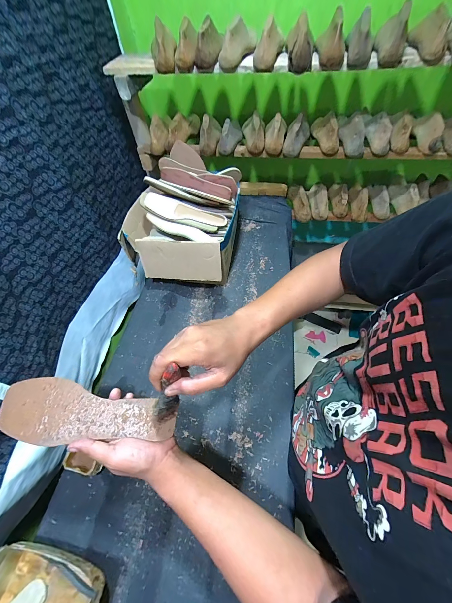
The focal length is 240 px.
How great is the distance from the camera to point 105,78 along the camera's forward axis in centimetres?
76.3

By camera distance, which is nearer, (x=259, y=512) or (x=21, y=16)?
(x=259, y=512)

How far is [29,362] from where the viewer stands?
580 millimetres

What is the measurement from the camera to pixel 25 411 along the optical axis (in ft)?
1.141

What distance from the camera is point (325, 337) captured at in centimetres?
154.0

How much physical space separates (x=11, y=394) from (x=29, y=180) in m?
0.489

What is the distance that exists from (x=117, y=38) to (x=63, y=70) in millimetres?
316

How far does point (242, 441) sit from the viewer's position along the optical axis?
1.721ft

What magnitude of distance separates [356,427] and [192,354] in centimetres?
18.8

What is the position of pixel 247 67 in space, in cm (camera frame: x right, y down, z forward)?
(5.8, -63.3, 66.2)

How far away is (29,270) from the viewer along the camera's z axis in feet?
1.966

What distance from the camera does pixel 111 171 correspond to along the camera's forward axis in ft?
2.785

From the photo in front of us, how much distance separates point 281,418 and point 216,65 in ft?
3.034

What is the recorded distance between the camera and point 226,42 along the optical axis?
62.8cm

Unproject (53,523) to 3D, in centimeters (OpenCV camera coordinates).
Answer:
(-31.4, 40.5, 44.6)

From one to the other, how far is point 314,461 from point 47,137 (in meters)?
0.865

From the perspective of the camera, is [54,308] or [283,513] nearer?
[283,513]

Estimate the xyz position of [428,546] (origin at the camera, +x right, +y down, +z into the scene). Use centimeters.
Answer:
(12.9, 15.6, 15.6)

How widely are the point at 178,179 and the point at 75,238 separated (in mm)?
360

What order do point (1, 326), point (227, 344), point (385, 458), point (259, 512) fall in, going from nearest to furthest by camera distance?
point (385, 458)
point (227, 344)
point (259, 512)
point (1, 326)

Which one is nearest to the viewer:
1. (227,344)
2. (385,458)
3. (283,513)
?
(385,458)

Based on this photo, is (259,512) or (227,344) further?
(259,512)

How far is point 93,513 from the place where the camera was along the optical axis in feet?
1.506
